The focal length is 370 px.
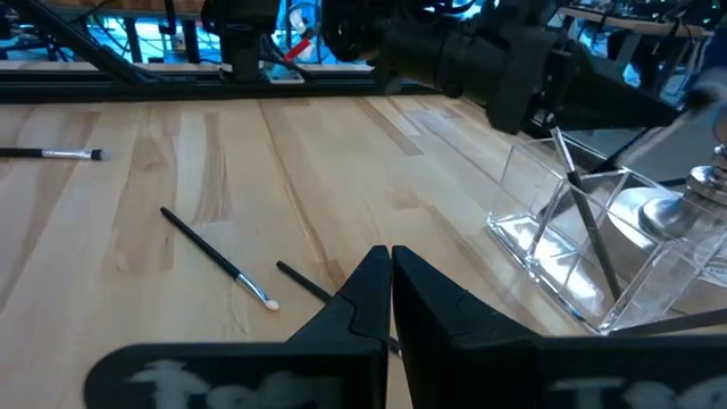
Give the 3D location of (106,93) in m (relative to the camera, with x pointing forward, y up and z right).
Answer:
(0.465, 0.137, -0.325)

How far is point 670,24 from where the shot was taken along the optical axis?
2588mm

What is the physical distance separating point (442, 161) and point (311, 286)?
0.790 ft

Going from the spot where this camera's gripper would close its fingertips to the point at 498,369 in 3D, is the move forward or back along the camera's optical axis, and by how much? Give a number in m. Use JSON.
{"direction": "back", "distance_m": 0.064}

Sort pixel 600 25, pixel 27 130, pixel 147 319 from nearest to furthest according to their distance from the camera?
pixel 147 319, pixel 27 130, pixel 600 25

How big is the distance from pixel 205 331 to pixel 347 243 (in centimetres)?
11.8

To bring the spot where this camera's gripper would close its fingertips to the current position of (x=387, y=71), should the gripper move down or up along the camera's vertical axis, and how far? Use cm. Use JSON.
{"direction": "up", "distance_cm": 12.3}

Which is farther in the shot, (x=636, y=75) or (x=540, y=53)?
(x=636, y=75)

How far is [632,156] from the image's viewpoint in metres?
0.25

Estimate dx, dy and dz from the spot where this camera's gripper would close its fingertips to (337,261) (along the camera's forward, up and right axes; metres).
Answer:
(0.163, -0.026, -0.028)

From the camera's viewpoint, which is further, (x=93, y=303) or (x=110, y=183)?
(x=110, y=183)

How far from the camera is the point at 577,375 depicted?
0.03 metres

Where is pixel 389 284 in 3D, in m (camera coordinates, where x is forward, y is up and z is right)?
(0.080, -0.018, 0.006)

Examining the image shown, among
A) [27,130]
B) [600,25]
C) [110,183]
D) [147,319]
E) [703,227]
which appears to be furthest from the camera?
[600,25]

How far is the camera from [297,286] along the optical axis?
9.78 inches

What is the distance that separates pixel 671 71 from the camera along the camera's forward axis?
279.2 centimetres

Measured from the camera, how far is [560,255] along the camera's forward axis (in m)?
0.30

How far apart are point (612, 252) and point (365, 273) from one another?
28.9cm

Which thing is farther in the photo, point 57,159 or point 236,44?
point 236,44

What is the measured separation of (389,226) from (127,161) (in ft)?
0.85

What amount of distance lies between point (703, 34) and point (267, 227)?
379.0cm

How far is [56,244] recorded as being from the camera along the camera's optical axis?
256 mm

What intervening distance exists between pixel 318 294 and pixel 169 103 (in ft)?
1.25

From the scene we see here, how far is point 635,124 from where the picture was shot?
0.742 ft

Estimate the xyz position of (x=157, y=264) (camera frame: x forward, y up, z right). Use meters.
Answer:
(0.251, -0.043, -0.140)

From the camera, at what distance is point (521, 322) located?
0.24 m

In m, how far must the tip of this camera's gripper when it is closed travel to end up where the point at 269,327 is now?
0.14
